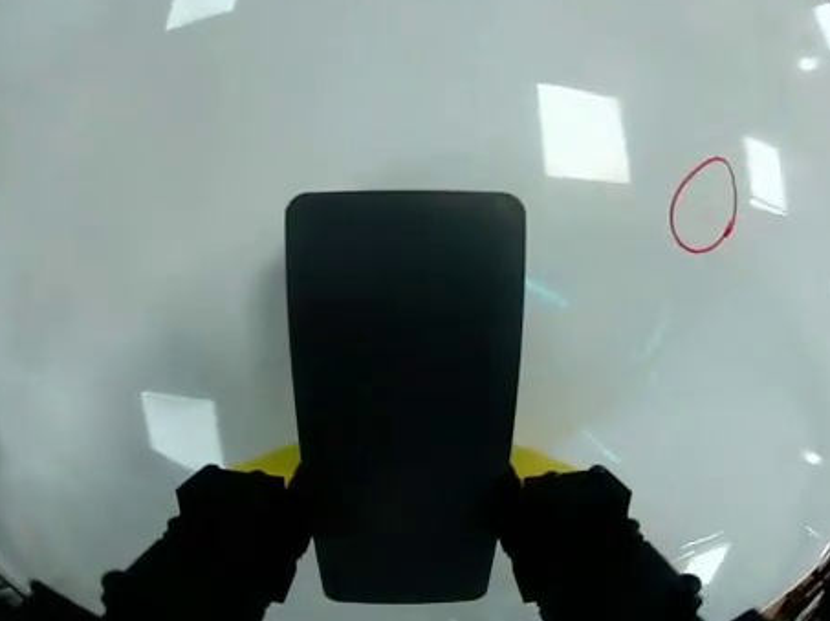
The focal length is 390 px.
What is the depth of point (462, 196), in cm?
7.5
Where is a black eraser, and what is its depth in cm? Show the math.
Pixel: (407, 374)
Edge pixels: (295, 397), (515, 397)
Size in the image = 515 − 295 = 220 px
True size ≈ 4.9 cm
Depth = focal length × true size ÷ size in the image = 390 × 4.9 ÷ 220 = 8.7 cm
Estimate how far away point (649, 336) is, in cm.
10.9
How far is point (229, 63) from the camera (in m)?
0.104
